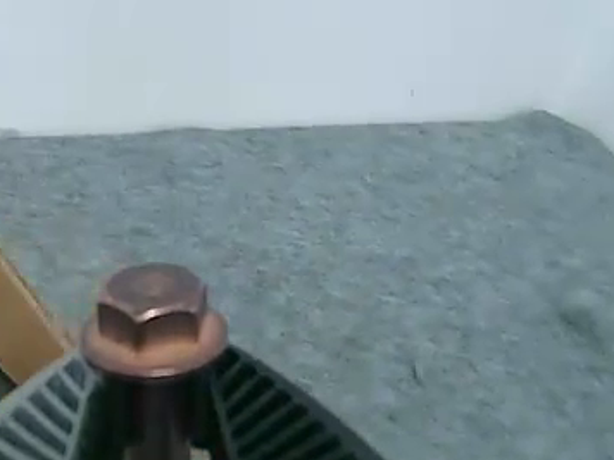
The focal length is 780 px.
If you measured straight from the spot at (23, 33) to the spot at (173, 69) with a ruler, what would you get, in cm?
9.6 cm.
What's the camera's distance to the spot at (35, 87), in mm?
438 mm.
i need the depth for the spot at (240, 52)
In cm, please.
49.3 cm.
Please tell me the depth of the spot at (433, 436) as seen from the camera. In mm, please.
326 mm.
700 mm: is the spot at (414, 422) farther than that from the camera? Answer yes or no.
No.
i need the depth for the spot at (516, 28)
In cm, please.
60.5 cm.
